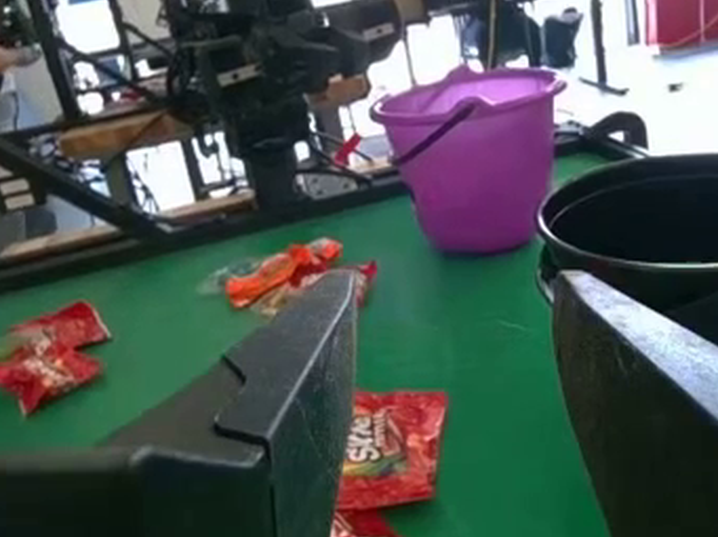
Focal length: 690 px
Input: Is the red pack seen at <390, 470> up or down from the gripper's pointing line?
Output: Down
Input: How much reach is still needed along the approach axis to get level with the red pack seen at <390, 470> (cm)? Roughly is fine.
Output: 17 cm
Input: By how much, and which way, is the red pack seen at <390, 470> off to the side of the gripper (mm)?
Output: Left by 18 mm
